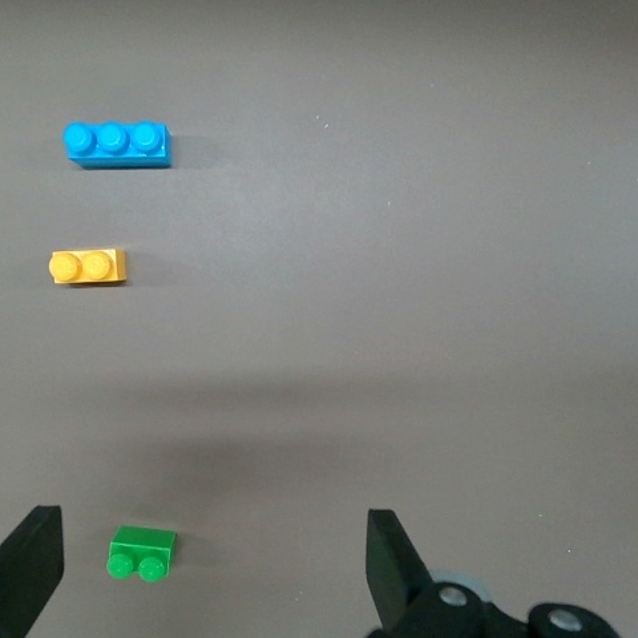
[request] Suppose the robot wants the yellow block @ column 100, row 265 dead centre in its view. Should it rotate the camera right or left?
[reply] Left.
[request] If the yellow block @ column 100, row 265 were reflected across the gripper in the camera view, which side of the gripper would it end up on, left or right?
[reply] Right.
